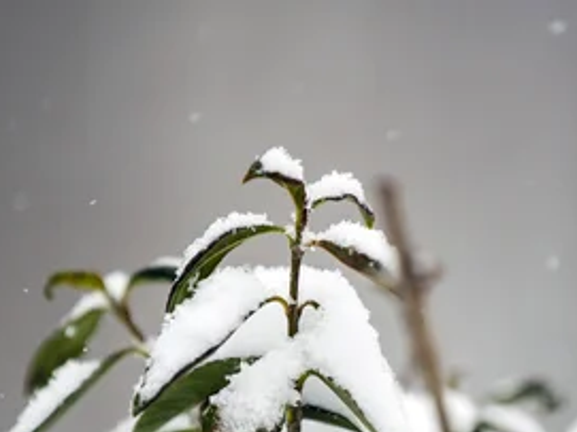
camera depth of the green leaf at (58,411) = 49.1 centimetres
